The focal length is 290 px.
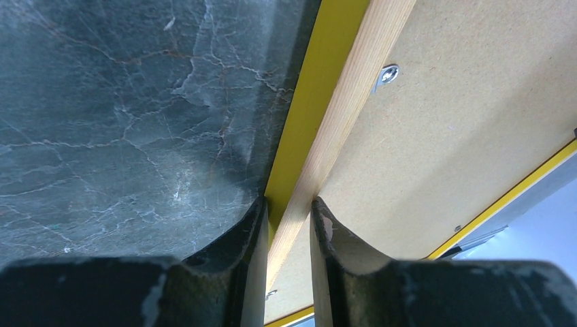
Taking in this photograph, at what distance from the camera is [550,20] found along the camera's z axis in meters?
0.13

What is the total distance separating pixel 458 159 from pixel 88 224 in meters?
0.22

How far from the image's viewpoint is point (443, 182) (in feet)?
0.77

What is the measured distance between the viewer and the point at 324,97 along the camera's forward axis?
0.10 metres

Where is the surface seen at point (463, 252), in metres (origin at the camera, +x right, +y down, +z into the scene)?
(0.411, 0.212, 0.704)

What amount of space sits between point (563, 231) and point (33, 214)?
87.2cm

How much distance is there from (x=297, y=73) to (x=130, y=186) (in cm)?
7.4

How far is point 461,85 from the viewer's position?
14.2 cm

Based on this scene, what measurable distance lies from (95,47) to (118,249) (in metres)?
0.10

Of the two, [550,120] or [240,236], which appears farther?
[550,120]

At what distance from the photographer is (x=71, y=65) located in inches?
2.81

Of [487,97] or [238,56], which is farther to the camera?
[487,97]

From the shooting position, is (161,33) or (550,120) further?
(550,120)

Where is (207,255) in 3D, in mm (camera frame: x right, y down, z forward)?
(-22, 23, 75)

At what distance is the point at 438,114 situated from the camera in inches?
6.05

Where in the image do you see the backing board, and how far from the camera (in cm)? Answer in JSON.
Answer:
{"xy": [463, 123], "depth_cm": 17.3}

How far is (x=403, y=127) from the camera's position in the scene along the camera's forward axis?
14.9 cm

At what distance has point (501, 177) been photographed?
28.8 cm
